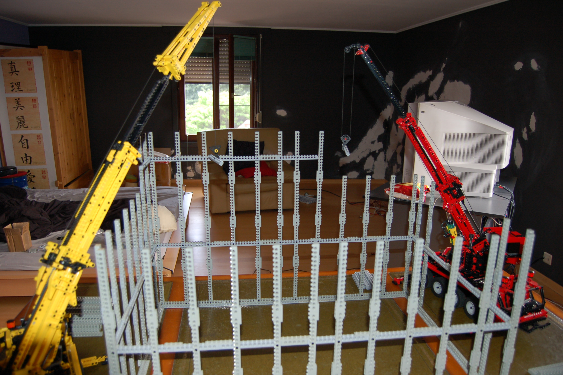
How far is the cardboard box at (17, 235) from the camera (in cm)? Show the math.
Endpoints: (17, 222), (17, 251)
True span ≈ 17.9 cm
Span in pixels = 251 − 222 = 29 px
Focal length ≈ 420 px
Depth = focal length × true span / span in pixels = 420 × 17.9 / 29 = 259.2 cm
